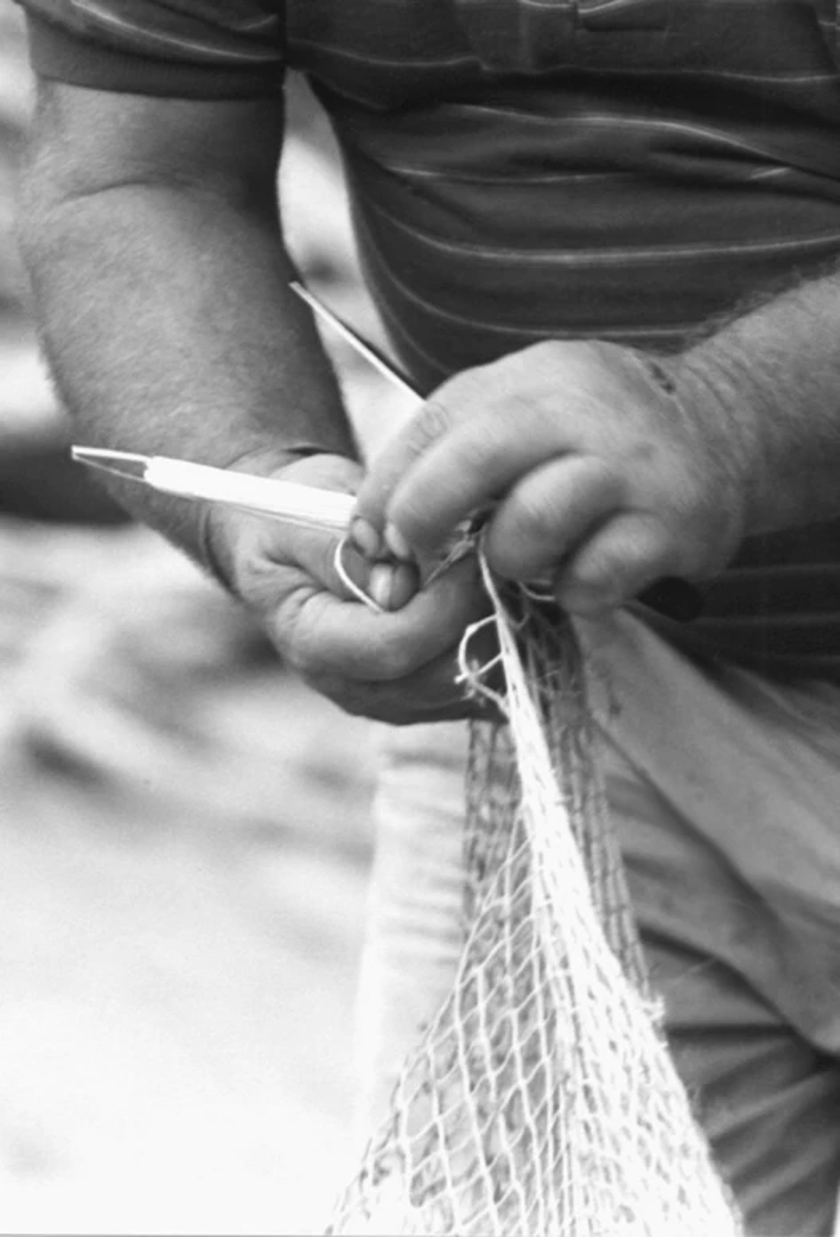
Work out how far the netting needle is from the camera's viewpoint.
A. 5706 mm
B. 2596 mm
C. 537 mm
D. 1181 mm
D. 1181 mm
